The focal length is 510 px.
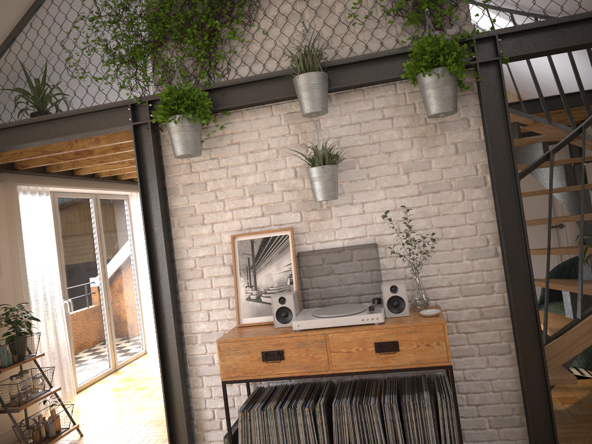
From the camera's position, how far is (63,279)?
5.70m

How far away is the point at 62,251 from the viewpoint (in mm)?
5746

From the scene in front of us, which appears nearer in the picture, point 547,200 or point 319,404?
point 319,404

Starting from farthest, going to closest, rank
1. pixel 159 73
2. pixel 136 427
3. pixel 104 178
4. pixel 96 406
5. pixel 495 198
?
pixel 104 178 > pixel 96 406 > pixel 136 427 > pixel 159 73 > pixel 495 198

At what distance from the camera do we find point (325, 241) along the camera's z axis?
3244 mm

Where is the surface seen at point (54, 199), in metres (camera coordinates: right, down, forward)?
(-2.70, -0.01, 5.72)

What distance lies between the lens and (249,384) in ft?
10.8

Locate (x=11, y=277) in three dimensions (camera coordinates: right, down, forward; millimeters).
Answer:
(-2585, 700, 4660)

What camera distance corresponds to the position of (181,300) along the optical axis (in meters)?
3.43

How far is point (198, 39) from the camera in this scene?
10.9 ft

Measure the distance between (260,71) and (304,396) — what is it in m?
2.02

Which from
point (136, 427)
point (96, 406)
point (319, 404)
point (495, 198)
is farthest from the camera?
point (96, 406)

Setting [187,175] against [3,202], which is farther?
[3,202]

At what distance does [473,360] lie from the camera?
10.0 feet

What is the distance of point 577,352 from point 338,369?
147 cm

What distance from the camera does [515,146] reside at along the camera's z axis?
4594 millimetres

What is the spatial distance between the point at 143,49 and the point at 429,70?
1.89 m

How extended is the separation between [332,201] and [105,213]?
4417 millimetres

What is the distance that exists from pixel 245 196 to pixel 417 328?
1369mm

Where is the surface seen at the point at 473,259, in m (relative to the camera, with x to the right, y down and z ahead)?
(1.06, 0.35, 3.07)

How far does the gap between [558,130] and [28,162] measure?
16.3 ft

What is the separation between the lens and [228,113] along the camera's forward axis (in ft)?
10.9
